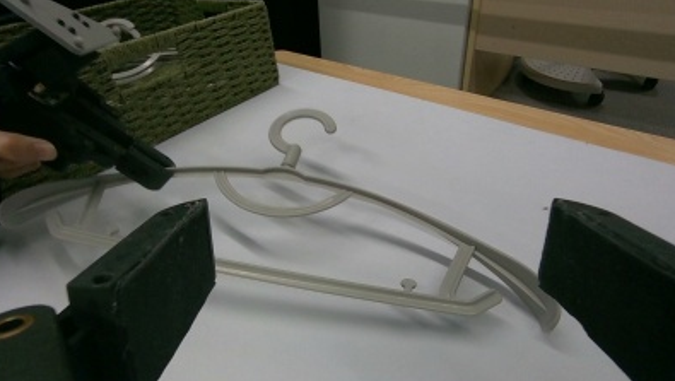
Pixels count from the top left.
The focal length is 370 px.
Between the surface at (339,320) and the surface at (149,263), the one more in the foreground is the surface at (149,263).
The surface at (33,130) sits 272 mm from the camera.
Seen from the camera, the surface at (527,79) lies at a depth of 1886 mm.
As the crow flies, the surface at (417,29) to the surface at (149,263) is 1634 mm.
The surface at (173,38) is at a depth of 439 mm.
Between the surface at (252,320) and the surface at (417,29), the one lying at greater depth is the surface at (417,29).
